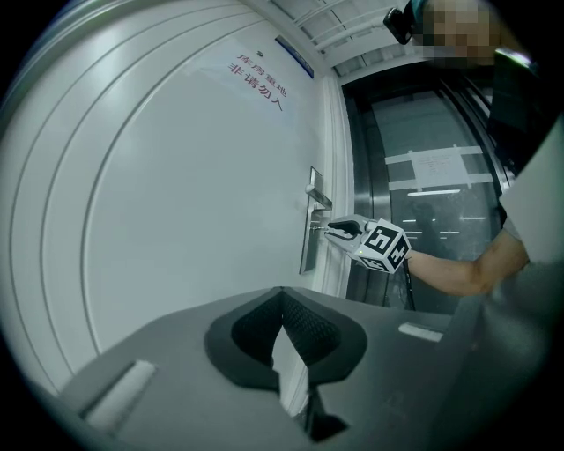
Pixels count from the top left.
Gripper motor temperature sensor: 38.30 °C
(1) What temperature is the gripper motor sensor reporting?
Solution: The gripper motor sensor reports 38.30 °C.
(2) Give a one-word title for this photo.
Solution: Door
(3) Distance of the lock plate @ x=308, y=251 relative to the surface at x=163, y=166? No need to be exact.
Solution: About 15 inches
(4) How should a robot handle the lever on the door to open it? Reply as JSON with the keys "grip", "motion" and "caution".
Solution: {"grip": "close the jaws firmly around the lever, away from its pivot", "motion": "turn the lever gently, then move the door once the latch is free", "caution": "stop if the lever resists, as the door may be locked, and keep clear of the person's arm"}
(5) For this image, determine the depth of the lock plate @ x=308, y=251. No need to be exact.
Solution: About 15 inches
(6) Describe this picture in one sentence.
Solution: A person's arm reaches a hand-held gripper with black-and-white marker patterns towards the lock area of a white door with red Chinese writing, seen past a dark gripper in the foreground.
